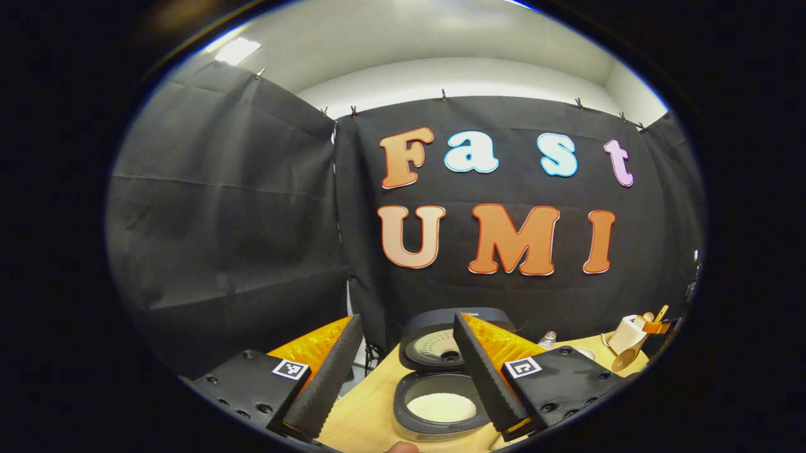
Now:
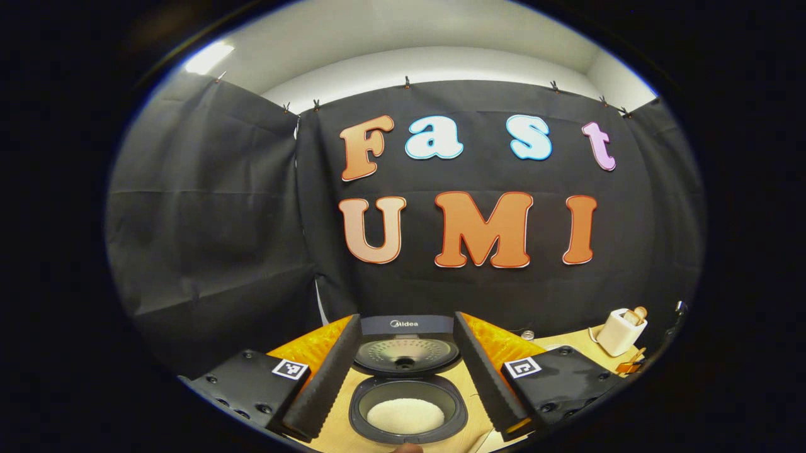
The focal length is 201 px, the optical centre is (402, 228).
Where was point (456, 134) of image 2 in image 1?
[492, 150]
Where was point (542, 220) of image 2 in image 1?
[567, 232]
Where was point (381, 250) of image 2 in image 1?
[417, 256]
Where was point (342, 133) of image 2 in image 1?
[383, 142]
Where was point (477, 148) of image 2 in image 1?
[511, 163]
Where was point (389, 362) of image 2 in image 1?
[436, 355]
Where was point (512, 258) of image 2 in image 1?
[539, 266]
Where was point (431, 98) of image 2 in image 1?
[468, 113]
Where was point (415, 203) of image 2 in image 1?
[453, 213]
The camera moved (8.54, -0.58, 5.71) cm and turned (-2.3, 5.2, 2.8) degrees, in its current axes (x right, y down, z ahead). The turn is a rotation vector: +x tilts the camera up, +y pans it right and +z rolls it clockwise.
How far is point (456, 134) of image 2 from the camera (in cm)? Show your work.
Same point in image 1: (492, 150)
Lens distortion: too large to triangulate
Depth by eye ~ 70.6 cm
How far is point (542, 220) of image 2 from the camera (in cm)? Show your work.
Same point in image 1: (567, 232)
Lens distortion: too large to triangulate
Depth by eye ~ 58.5 cm
